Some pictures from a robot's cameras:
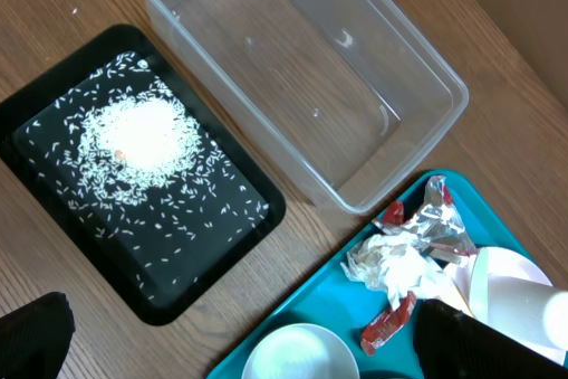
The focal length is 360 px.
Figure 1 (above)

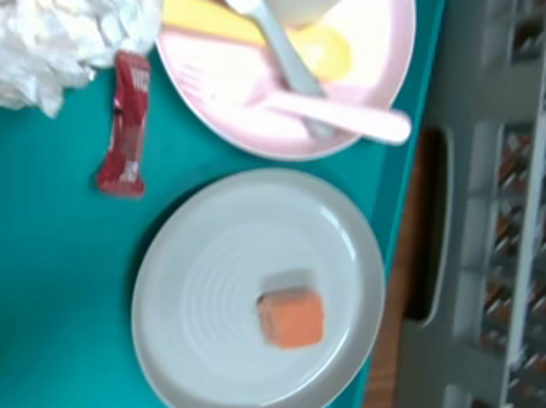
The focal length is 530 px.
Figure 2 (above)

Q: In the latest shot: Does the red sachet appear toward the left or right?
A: left
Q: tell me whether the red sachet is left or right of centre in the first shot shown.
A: right
